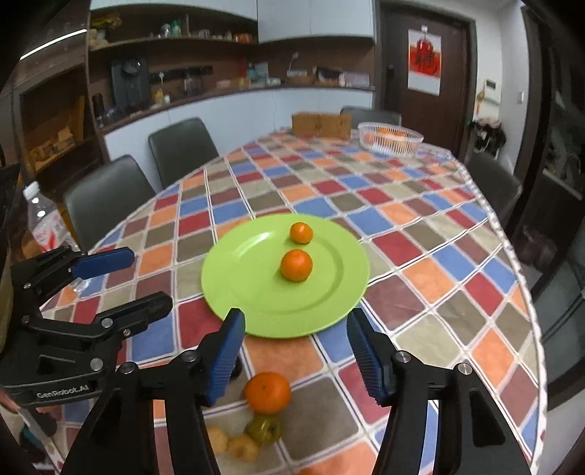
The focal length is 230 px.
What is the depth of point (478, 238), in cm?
34.3
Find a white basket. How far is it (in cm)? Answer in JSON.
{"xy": [397, 140], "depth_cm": 66.8}
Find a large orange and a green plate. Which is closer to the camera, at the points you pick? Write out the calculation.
Large orange: at (301, 233), depth ≈ 32.3 cm
Green plate: at (240, 274), depth ≈ 29.3 cm
Depths: 29.3 < 32.3
Closer: green plate
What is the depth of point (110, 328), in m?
0.082
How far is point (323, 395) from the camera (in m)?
0.180
